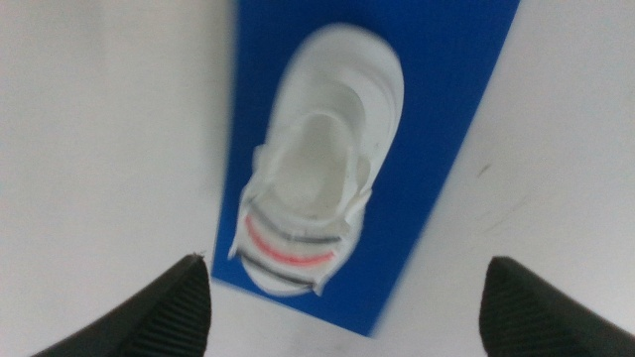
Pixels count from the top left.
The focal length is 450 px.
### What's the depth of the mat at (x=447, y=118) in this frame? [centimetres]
17.2 centimeters

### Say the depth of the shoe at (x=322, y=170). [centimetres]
18.6 centimeters

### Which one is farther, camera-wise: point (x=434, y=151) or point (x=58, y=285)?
point (x=58, y=285)

